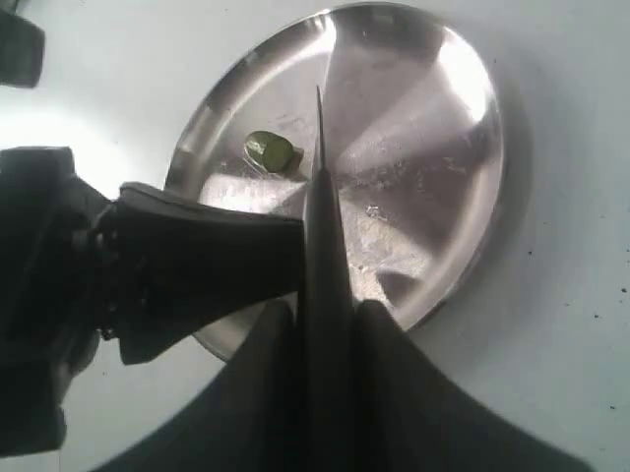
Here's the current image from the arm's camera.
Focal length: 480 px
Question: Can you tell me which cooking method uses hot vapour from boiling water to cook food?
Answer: Steaming

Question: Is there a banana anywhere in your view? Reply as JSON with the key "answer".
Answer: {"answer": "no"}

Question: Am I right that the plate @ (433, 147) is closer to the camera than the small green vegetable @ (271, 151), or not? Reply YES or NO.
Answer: YES

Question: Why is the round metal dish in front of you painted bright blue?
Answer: The round metal dish isn't blue; it is a shiny silver colour.

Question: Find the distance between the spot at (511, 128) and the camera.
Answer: 276 millimeters

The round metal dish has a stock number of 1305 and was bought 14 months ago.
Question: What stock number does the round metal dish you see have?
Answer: 1305

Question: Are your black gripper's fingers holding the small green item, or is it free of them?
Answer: Free of them

